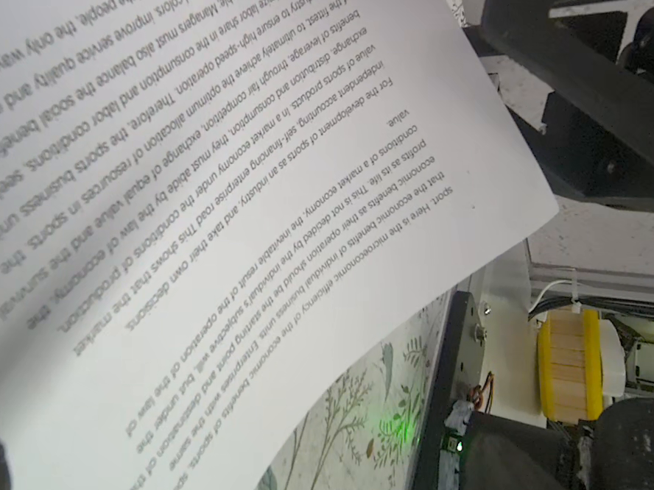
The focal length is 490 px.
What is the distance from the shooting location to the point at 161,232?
12.6cm

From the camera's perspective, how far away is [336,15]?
0.589ft

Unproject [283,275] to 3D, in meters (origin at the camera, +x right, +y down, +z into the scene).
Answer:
(-0.017, 0.009, 0.172)

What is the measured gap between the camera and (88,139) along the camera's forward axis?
0.105 meters

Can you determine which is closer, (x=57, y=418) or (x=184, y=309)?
(x=57, y=418)

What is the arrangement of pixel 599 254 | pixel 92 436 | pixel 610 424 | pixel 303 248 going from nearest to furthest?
1. pixel 92 436
2. pixel 303 248
3. pixel 610 424
4. pixel 599 254

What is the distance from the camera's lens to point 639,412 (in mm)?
306

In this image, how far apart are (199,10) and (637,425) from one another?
0.964ft

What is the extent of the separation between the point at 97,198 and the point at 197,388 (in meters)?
0.062

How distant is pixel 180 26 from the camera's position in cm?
12.6

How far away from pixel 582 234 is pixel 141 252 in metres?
0.622

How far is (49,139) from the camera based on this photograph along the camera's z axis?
0.318 ft

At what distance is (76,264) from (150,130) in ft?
0.121

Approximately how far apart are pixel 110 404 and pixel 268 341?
0.062m

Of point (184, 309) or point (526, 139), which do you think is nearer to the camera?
point (184, 309)

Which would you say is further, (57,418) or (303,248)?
(303,248)

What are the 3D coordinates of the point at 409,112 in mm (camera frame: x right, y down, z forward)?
(30, -49, 194)

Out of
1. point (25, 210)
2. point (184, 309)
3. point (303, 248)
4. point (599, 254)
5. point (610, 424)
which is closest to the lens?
point (25, 210)

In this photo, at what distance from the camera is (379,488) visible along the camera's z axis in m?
0.266

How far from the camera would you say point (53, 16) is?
9.5 centimetres

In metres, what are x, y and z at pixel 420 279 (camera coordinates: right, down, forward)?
(0.035, 0.012, 0.214)

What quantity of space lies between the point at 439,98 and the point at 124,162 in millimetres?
130

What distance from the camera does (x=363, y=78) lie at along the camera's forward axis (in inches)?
7.29
